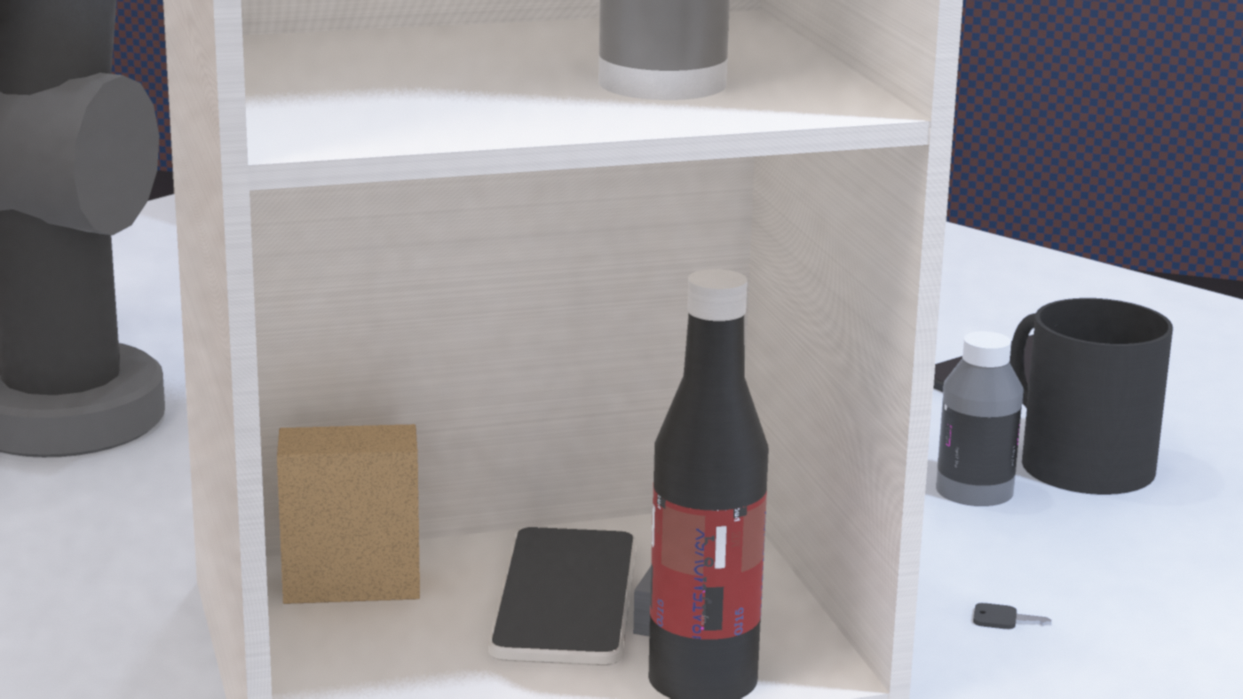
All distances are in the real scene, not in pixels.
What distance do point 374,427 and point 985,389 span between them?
0.401m

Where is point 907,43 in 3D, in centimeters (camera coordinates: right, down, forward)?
(14.2, -15.2, 110.4)

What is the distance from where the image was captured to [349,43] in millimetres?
1210

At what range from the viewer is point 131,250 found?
6.204 feet

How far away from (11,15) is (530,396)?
426 mm

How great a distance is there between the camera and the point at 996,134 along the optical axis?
4176mm

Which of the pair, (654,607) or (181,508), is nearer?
(654,607)

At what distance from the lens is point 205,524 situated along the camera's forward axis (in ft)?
4.065

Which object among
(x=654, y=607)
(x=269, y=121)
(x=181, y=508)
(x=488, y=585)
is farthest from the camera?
(x=181, y=508)

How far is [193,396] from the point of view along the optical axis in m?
1.244

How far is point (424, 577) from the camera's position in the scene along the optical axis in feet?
4.329

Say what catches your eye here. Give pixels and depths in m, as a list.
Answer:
- key (1003, 616): 1.305 m

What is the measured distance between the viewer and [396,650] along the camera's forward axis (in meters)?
1.237

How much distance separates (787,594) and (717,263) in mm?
206

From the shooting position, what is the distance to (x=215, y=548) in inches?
46.97

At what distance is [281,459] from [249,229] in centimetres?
27.1

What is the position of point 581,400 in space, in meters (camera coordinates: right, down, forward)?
(-0.024, 0.031, 1.363)

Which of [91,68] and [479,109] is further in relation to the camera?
[91,68]
